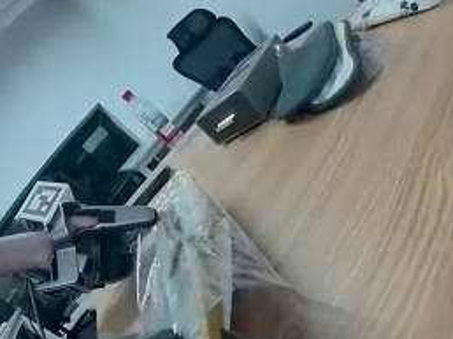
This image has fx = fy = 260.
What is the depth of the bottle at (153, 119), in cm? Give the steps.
Physical size ≈ 20.1 cm
Edges: (125, 91), (173, 138)
Size in the image = √((173 - 125)² + (138 - 91)²) = 67 px
Distance from the camera = focal length × physical size / size in the image = 260 × 20.1 / 67 = 78.0 cm
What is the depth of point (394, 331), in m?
0.097
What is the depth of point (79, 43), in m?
2.408
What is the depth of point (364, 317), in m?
0.113
